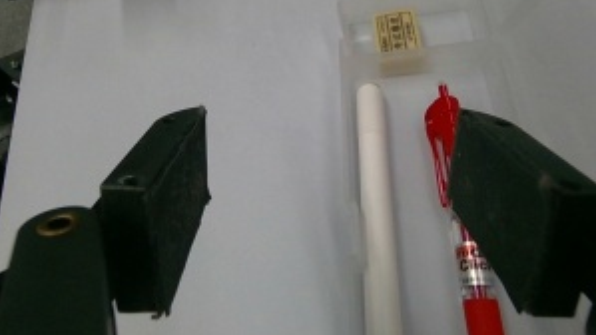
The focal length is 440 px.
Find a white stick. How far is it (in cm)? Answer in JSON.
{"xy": [377, 196], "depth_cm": 18.1}
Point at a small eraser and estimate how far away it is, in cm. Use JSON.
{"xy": [397, 30], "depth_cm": 22.5}
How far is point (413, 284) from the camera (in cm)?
16.8
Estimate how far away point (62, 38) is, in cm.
31.1
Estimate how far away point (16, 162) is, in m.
0.254
